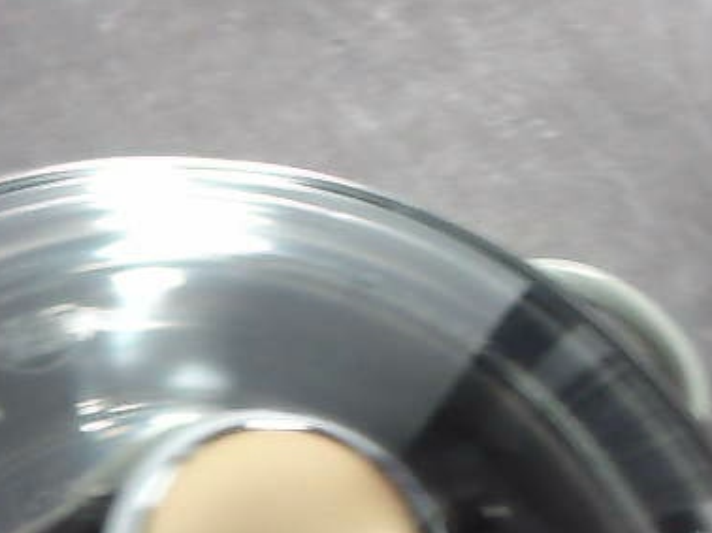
distance camera to the surface at <494, 123> (cm) = 47.4
estimated depth of the surface at <645, 164> (cm) = 47.8
the surface at <682, 484> z distance from camera (cm) = 18.9
